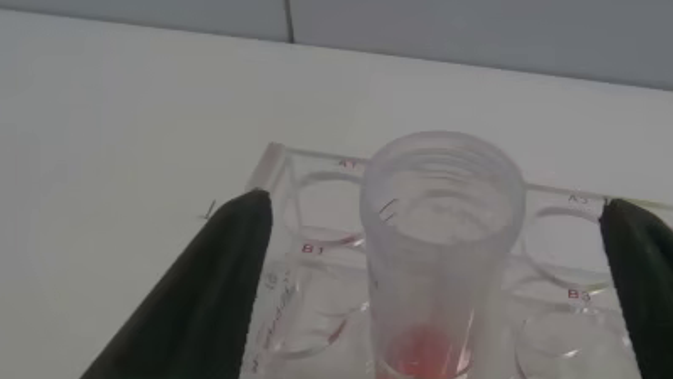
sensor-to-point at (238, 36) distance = 38.7 centimetres
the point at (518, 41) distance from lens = 32.9 centimetres
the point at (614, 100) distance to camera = 31.6 centimetres
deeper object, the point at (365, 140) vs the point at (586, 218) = the point at (365, 140)
